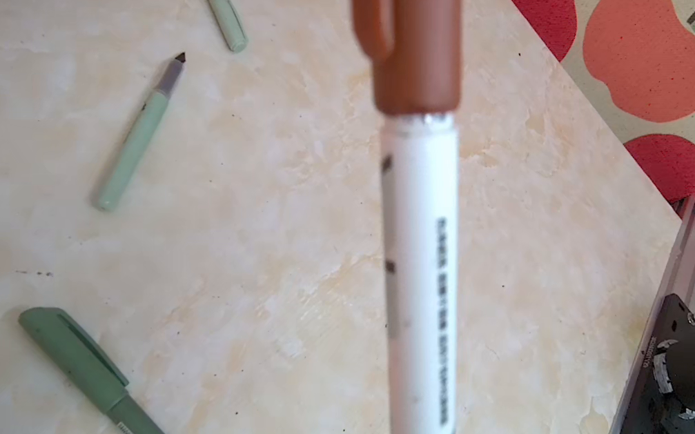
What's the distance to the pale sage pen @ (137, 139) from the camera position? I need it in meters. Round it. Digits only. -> 0.30
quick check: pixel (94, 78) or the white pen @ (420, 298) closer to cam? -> white pen @ (420, 298)
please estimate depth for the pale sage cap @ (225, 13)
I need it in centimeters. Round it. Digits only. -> 37
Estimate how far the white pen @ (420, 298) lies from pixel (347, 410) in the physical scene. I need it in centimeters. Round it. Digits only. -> 25
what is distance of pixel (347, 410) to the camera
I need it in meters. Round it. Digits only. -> 0.29
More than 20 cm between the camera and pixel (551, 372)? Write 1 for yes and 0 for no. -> 1
